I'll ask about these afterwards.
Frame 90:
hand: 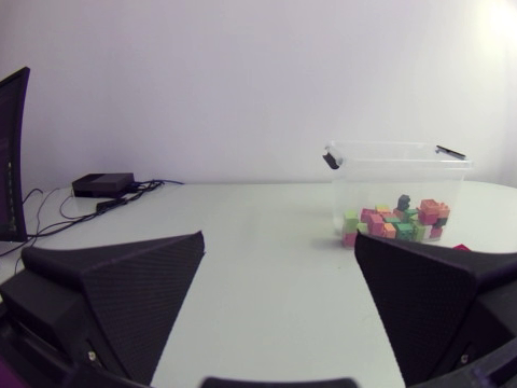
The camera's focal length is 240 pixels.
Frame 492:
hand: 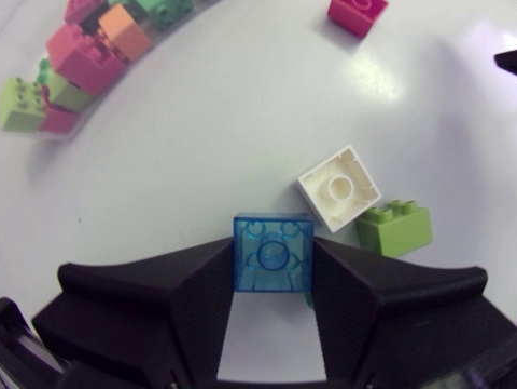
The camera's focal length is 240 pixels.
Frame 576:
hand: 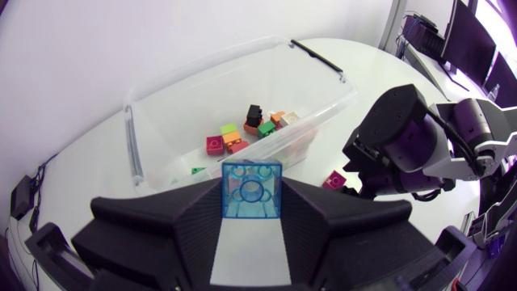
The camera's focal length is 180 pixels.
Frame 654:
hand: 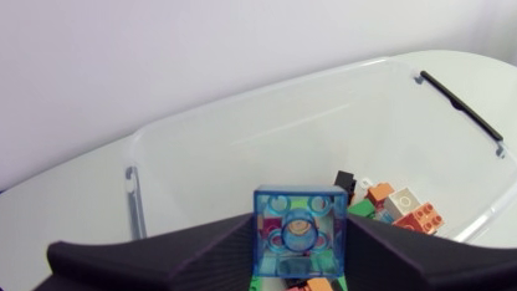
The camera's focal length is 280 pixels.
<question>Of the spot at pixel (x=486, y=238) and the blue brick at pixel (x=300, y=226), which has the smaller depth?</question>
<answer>blue brick at pixel (x=300, y=226)</answer>
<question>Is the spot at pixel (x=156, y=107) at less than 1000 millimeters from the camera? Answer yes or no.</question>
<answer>yes</answer>
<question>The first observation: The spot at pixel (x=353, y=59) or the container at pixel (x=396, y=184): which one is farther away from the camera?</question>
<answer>spot at pixel (x=353, y=59)</answer>
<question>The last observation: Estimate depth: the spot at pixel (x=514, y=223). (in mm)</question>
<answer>276</answer>
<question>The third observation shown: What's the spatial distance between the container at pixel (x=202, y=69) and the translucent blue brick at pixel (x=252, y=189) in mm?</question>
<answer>227</answer>
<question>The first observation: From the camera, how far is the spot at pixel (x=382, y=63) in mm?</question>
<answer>643</answer>
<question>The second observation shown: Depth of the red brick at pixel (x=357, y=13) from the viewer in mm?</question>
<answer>112</answer>
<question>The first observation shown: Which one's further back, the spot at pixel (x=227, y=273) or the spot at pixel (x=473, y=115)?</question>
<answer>spot at pixel (x=473, y=115)</answer>
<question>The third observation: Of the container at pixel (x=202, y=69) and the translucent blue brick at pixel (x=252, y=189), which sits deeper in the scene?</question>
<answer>container</answer>
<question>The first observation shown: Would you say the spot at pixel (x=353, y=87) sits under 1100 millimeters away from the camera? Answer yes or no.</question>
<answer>yes</answer>
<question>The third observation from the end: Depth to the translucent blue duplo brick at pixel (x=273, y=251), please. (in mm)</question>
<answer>97</answer>
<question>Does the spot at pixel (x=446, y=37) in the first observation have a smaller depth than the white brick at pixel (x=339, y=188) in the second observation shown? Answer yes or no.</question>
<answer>no</answer>
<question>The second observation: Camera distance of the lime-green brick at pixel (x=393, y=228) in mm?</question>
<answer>103</answer>
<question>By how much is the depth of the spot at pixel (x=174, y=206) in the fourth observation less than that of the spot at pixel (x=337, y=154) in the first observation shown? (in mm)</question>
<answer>146</answer>
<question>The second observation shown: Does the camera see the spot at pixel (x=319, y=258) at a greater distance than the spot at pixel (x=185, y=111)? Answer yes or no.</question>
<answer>no</answer>
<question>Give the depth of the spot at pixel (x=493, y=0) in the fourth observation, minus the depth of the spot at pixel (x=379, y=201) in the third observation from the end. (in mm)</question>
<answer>466</answer>
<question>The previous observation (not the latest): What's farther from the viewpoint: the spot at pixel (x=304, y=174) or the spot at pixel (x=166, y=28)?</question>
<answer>spot at pixel (x=166, y=28)</answer>
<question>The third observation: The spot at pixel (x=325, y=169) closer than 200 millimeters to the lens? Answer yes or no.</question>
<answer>no</answer>
